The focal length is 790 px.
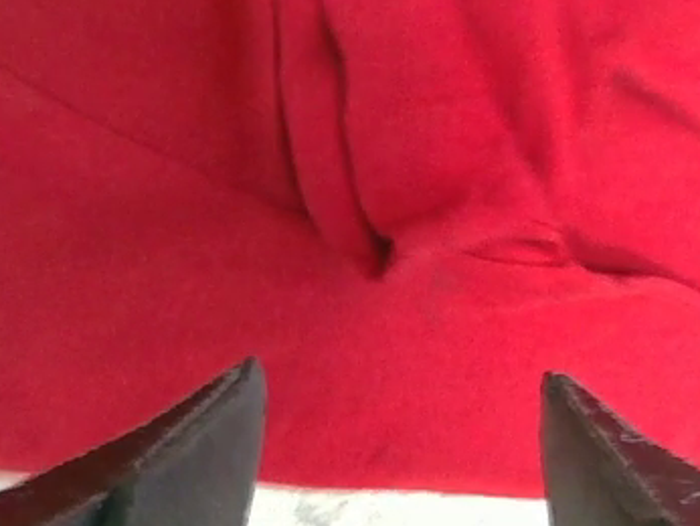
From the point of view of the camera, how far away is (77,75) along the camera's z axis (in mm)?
201

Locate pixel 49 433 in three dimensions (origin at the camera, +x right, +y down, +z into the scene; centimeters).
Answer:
(-8.3, 4.8, 22.9)

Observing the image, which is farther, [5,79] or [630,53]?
[630,53]

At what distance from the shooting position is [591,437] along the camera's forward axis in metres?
0.104

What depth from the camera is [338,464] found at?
28.9cm

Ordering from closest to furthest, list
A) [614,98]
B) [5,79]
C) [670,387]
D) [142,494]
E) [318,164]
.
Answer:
[142,494] → [5,79] → [318,164] → [614,98] → [670,387]

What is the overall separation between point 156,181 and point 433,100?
90 millimetres

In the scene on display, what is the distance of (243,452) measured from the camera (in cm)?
13.5

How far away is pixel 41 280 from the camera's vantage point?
0.690 ft

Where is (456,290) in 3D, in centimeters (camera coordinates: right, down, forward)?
(3.9, 1.0, 28.6)

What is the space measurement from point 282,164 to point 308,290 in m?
0.042

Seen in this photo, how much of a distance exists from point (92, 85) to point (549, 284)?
0.588 feet

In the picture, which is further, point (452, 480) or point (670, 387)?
point (670, 387)

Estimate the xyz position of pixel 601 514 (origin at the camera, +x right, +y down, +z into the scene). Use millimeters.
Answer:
(30, 30, 92)

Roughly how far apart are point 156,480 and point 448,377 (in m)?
0.217

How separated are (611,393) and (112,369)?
235mm

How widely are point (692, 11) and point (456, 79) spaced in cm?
11.4

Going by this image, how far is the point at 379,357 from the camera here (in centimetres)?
27.9

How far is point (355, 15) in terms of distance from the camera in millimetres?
231

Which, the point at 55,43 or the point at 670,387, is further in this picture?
the point at 670,387

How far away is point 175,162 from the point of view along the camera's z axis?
21.9 centimetres

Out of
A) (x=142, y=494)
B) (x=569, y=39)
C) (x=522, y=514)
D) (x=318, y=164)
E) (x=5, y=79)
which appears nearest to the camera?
(x=142, y=494)

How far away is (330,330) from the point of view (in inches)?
10.33
